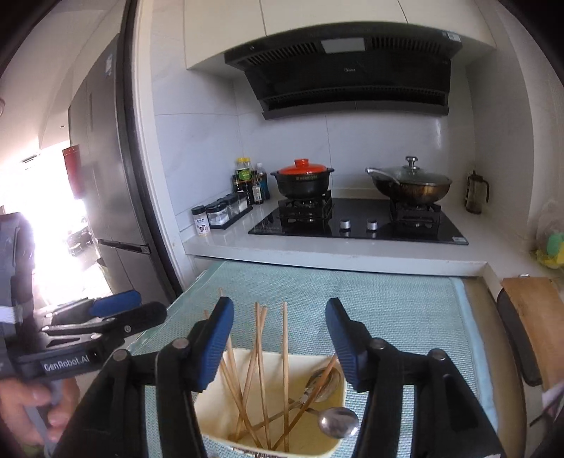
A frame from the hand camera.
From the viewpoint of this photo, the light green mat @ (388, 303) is 17.5 inches away.
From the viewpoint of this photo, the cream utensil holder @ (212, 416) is 8.0 inches away.
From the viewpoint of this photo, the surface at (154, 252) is 31.4 inches away.
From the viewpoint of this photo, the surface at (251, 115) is 40.7 inches away.
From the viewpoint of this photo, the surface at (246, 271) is 25.8 inches away.
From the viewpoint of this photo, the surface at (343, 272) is 22.7 inches away.
